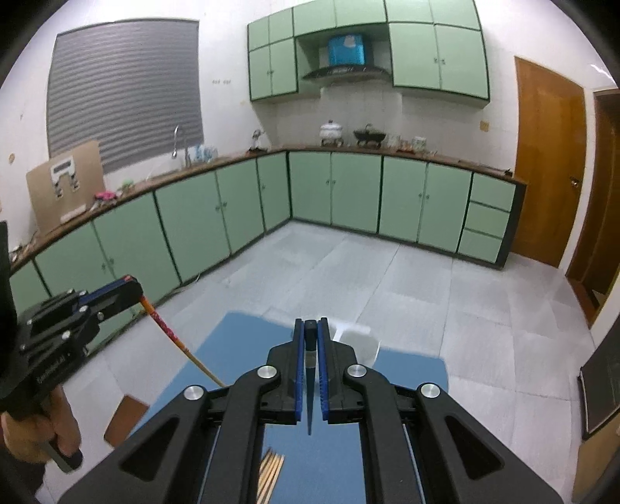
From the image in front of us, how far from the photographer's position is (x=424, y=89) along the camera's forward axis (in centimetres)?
131.9

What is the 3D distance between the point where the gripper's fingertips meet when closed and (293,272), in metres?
1.591

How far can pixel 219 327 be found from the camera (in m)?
0.596

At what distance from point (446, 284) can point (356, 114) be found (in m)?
1.867

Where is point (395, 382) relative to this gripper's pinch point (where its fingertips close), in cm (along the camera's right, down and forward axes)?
(17.9, 21.3, 30.7)

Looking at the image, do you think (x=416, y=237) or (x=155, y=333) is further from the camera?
(x=416, y=237)

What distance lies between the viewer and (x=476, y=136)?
157.2 cm

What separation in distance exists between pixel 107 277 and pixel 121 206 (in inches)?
16.72

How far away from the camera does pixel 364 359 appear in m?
0.371

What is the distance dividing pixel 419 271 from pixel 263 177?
1.516m

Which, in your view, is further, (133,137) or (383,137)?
(383,137)

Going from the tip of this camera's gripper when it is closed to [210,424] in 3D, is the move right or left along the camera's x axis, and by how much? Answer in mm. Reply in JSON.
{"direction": "left", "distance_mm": 35}

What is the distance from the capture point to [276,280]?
1.641 metres

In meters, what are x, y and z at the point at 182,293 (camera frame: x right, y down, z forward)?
(-0.924, 0.215, 1.538)

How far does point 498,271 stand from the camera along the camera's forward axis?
1.562 metres

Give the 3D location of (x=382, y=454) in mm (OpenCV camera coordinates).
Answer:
(18, 48, 44)

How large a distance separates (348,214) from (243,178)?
99.7 cm

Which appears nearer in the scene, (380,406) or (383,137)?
(380,406)

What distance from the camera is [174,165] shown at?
1708 millimetres

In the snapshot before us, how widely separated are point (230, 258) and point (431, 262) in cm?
165.5

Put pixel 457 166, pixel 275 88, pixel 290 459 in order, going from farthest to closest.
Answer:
pixel 275 88
pixel 457 166
pixel 290 459

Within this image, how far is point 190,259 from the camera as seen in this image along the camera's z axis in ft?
5.098

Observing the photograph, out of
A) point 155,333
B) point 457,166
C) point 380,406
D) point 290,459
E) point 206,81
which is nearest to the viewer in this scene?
point 380,406

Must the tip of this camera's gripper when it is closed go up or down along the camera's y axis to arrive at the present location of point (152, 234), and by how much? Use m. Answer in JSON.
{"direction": "up", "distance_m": 0.222}

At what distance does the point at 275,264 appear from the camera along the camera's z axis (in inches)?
71.11

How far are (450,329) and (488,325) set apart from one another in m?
0.295

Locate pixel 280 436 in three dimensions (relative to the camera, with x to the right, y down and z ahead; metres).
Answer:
(-0.054, 0.317, 0.350)
